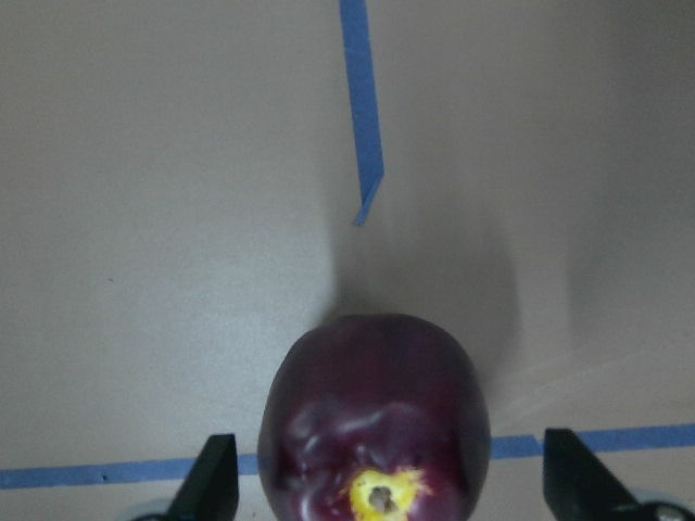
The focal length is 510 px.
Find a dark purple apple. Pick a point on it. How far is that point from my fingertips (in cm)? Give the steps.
Where the fingertips would meet: pixel (386, 442), depth ≈ 16.0 cm
Dark purple apple: pixel (375, 429), depth ≈ 14.9 cm
Forward = object depth - fingertip depth = 14.9 - 16.0 = -1.1 cm
Right of the fingertips ≈ -0.4 cm
Down from the fingertips ≈ -0.8 cm
Distance = √(forward² + right² + down²) = √((-1.1)² + (-0.4)² + (-0.8)²) = 1.4 cm
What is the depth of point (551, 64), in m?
0.187
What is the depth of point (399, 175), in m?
0.198
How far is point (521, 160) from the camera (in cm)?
19.3
